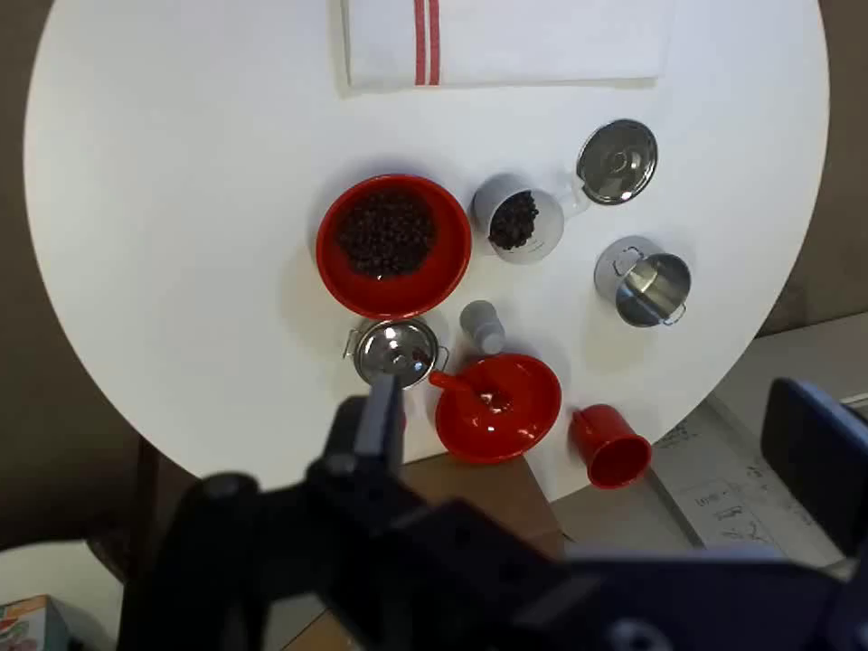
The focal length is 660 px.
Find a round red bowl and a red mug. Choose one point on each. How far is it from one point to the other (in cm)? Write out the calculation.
Round red bowl: pixel (388, 298), depth ≈ 72.3 cm
Red mug: pixel (600, 428), depth ≈ 85.8 cm
Difference in the image plane ≈ 30.7 cm
Depth difference = 85.8 − 72.3 = 13.5 cm
Total distance = √(difference in the image plane² + depth difference²) = √(30.7² + 13.5²) = 33.5 cm
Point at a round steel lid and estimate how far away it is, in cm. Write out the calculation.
Pixel: (618, 161)
Opposite edges: (585, 194), (649, 129)
Span in pixels = √((649 − 585)² + (194 − 129)²) = 91 px
True span ≈ 9.6 cm
Depth = focal length × true span / span in pixels = 660 × 9.6 / 91 = 69.6 cm
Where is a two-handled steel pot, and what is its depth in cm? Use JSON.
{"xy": [646, 289], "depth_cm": 73.7}
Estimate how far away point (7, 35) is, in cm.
114.2
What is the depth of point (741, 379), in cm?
168.7
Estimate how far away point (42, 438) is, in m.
1.480
